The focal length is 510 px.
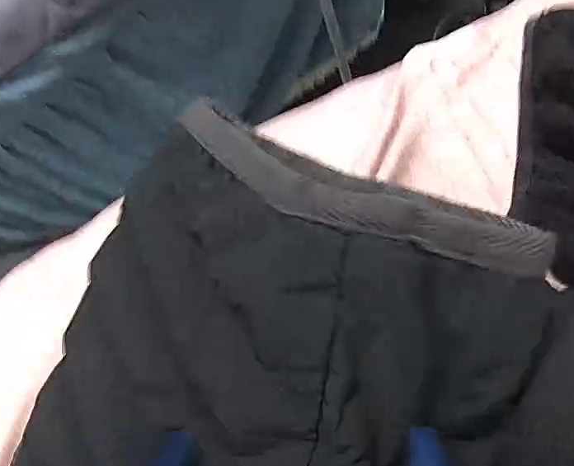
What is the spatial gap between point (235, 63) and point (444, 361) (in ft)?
1.96

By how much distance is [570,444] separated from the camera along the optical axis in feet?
0.35

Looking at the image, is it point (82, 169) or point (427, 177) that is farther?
point (82, 169)

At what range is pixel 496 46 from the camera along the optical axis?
28.6 centimetres

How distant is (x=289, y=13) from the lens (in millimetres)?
583

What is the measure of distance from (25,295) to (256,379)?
0.26 m

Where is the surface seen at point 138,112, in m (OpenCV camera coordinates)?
(-0.226, -0.188, 0.742)

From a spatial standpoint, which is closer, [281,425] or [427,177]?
[281,425]

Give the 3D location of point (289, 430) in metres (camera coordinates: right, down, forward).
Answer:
(0.000, 0.053, 0.129)

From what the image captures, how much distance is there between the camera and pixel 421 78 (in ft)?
0.96

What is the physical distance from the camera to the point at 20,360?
0.993 ft

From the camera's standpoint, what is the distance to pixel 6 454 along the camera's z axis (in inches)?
10.68

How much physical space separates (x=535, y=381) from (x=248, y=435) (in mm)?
80

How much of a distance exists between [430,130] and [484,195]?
2.02 inches

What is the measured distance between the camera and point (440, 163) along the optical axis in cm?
26.0

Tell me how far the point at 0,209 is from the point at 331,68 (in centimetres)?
79.0

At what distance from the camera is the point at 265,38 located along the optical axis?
0.62m

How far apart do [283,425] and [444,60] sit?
24.9 cm

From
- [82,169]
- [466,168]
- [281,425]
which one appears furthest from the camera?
[82,169]

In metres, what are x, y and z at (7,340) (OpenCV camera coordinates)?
(-0.199, 0.070, 0.316)

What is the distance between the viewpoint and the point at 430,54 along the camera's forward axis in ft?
0.99

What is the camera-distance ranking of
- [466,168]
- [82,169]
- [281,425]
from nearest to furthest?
[281,425]
[466,168]
[82,169]
